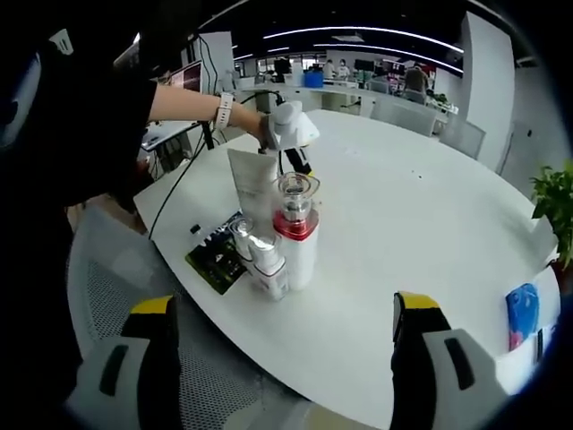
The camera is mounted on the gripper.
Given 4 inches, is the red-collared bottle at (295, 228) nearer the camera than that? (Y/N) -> N
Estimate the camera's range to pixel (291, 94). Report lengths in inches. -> 97.4 inches
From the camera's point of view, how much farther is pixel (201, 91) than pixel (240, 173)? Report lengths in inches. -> 13.8 inches
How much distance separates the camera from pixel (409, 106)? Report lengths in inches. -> 33.7 inches
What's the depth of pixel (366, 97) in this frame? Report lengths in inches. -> 73.1 inches
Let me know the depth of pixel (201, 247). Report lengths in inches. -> 12.5 inches
